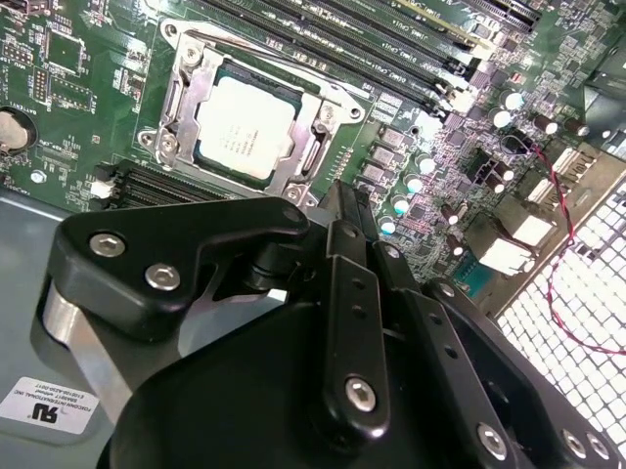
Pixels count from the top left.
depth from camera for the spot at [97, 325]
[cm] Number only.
7.1

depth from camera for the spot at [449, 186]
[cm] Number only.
21.3

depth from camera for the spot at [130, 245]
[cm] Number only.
7.6

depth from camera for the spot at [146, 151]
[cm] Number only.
20.7

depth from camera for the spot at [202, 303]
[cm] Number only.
9.5

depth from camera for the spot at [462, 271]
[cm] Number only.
23.9

